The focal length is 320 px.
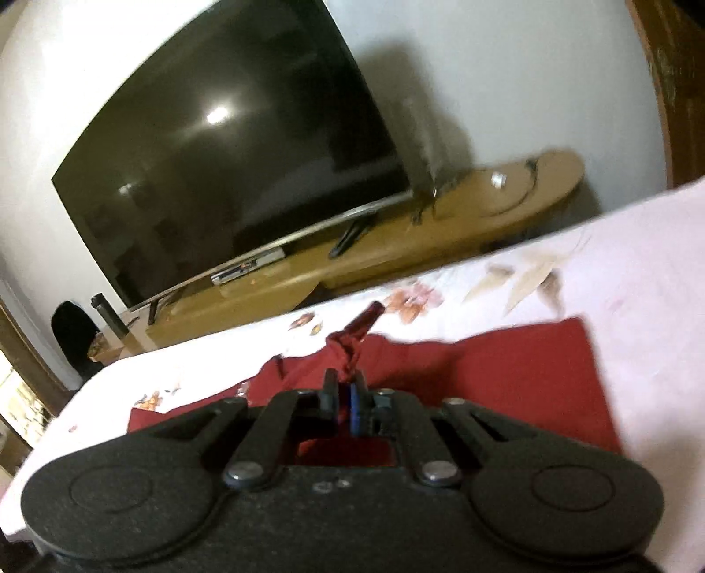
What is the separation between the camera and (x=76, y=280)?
1.54 m

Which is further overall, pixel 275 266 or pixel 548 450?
pixel 275 266

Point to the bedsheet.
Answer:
[639,273]

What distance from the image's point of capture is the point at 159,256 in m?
1.02

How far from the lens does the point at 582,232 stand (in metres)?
0.31

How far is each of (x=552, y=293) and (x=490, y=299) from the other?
65 mm

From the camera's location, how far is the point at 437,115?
871mm

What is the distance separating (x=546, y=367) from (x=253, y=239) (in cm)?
86.4

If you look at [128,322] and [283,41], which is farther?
[128,322]

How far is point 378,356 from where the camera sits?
0.30 meters

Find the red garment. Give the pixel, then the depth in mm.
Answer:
[507,370], 219 mm

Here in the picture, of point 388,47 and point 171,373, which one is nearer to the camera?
point 171,373

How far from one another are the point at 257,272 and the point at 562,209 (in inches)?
33.79

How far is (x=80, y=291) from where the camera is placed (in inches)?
62.58

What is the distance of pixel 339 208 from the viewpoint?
83.8 centimetres

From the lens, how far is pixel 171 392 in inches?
16.60

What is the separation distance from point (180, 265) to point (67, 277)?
4.381 ft

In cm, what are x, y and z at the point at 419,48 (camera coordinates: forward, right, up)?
(75.4, 22.7, 75.2)

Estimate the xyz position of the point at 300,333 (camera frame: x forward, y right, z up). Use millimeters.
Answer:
(412, -56, -44)
